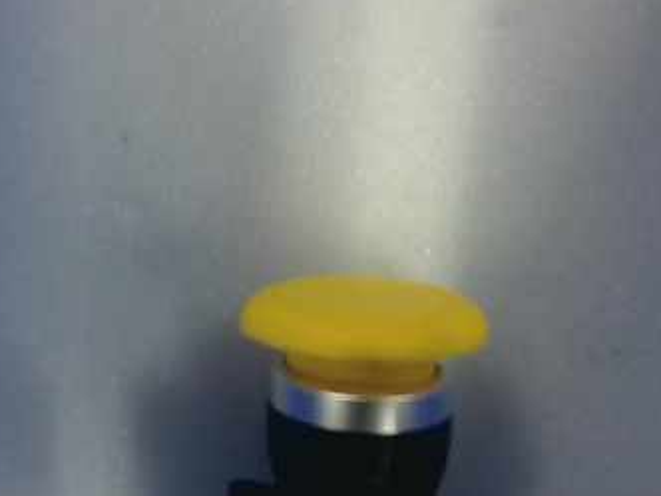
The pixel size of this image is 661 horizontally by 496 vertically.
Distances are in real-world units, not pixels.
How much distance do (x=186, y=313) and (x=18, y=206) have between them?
36 millimetres

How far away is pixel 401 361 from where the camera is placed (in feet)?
0.477

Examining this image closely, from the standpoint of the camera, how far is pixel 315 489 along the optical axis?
0.145 m

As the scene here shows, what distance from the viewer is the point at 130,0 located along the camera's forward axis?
163mm

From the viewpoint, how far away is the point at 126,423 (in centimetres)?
17.0

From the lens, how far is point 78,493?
0.559ft

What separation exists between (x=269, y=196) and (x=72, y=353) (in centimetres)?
4.6

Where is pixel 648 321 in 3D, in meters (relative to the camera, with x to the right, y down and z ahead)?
(0.058, 0.013, 0.175)

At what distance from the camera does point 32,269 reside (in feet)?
0.544

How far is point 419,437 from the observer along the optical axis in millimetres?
143

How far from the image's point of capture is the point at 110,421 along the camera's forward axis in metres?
0.170

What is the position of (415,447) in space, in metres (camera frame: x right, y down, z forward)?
(0.013, 0.030, 0.143)

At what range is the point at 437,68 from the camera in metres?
0.168

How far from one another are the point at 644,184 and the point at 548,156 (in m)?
0.018

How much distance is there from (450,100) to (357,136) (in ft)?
0.059

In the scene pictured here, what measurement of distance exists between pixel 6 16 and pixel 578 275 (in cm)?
11.3

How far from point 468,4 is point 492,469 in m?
0.085

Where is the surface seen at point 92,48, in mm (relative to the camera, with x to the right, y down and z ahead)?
(-43, -36, 163)
